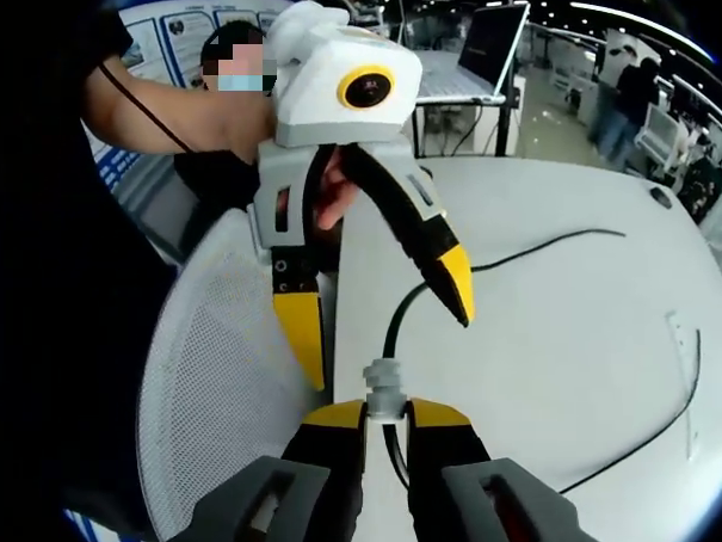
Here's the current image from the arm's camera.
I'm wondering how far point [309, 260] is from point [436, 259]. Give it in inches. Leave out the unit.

2.7

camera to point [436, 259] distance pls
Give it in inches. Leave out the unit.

5.5

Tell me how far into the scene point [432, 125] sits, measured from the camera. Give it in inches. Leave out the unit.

84.2

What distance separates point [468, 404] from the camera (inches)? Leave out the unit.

8.9

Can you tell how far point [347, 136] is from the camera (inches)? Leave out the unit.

4.9

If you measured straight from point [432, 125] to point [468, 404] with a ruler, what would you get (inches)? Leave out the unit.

100.5

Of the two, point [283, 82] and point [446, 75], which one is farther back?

point [446, 75]

